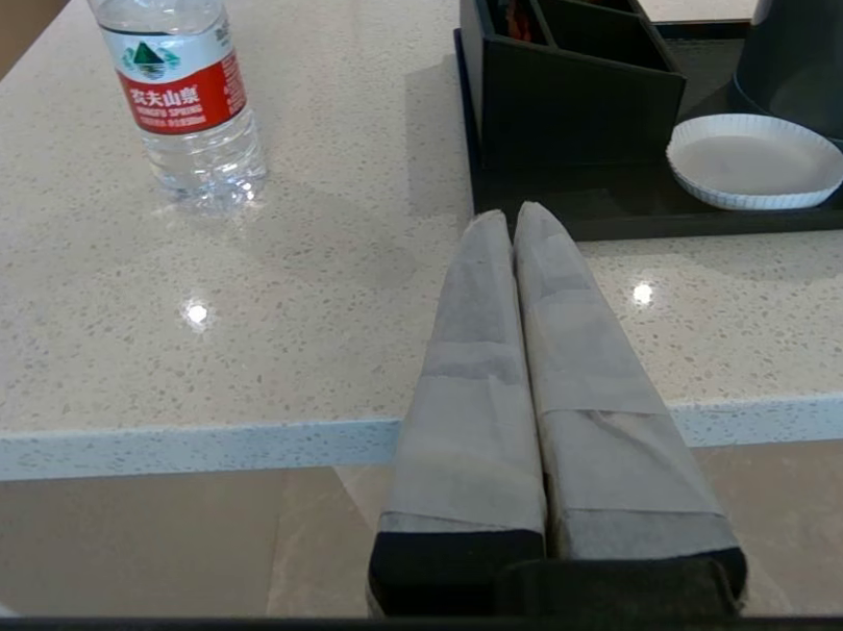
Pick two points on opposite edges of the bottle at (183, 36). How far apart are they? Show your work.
Physical size ≈ 5.3 cm
Opposite edges: (114, 61), (227, 22)
Size in the image = sqrt((227 - 114)^2 + (61 - 22)^2) = 120 px
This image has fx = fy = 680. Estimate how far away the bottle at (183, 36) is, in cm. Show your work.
Distance from the camera = focal length * physical size / size in the image = 680 * 5.3 / 120 = 30.0 cm
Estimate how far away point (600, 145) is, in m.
0.40
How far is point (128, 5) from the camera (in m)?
0.28
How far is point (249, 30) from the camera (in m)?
0.58
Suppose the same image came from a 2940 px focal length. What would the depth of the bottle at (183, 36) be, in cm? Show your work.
Distance from the camera = focal length * physical size / size in the image = 2940 * 5.3 / 120 = 129.8 cm
